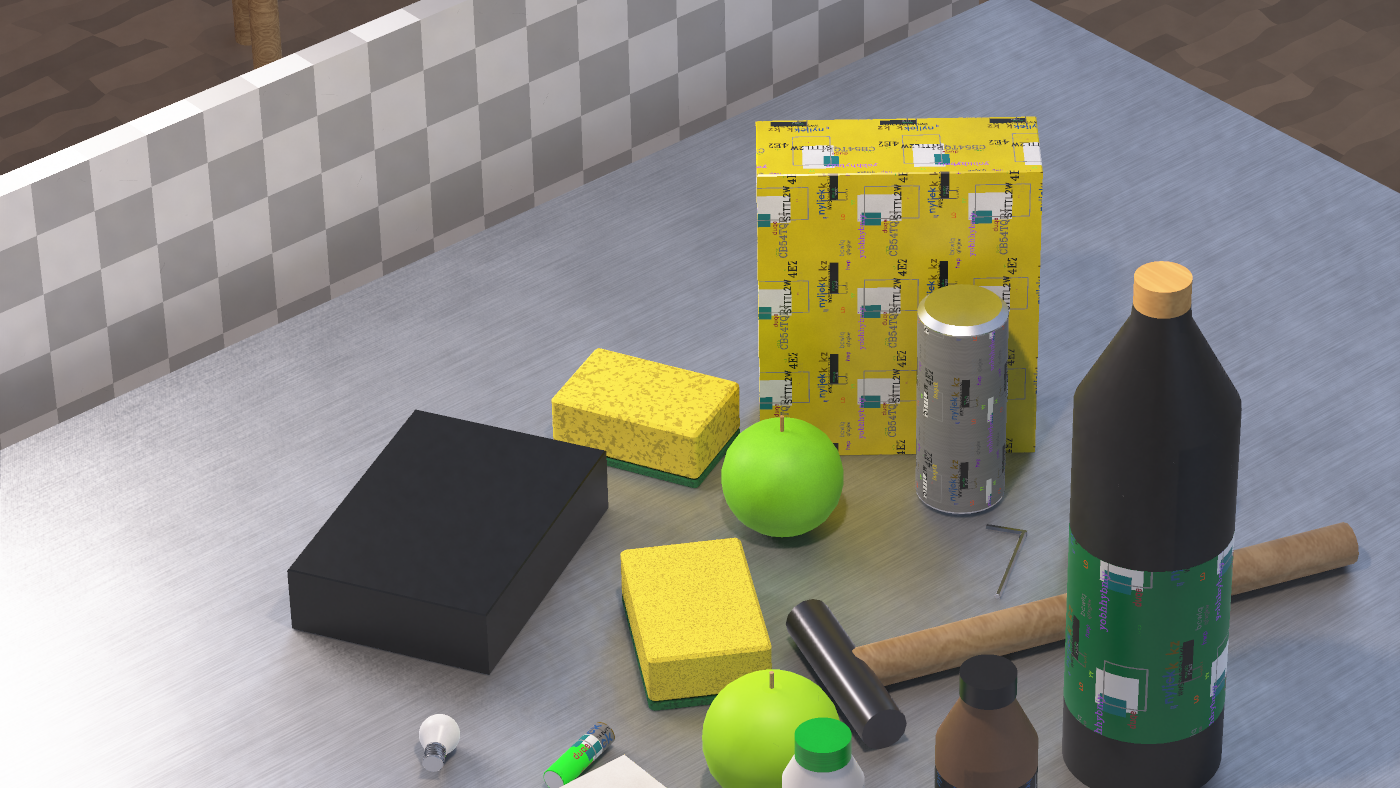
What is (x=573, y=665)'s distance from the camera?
261.3cm

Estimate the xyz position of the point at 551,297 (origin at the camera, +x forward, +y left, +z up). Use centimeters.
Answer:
(293.2, 9.5, 6.1)

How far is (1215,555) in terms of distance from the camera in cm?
242.6

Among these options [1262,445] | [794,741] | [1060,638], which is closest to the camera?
[794,741]

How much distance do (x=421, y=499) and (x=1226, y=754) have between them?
49.3 centimetres

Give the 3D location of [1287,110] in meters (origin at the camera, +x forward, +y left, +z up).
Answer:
(4.622, -0.590, 0.285)

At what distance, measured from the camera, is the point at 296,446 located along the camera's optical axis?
279.9 centimetres

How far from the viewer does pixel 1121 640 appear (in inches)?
96.31

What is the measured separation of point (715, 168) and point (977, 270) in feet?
1.29

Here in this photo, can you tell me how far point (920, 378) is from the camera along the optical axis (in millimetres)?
2687

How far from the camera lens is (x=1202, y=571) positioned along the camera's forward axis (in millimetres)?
2425

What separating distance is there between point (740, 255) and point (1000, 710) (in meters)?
0.67

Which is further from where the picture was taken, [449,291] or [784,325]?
[449,291]

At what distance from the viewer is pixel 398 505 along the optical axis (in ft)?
8.77

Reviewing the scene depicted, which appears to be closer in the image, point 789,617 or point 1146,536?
point 1146,536

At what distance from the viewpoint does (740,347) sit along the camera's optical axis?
2.88 m

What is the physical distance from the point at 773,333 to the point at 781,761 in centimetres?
35.5

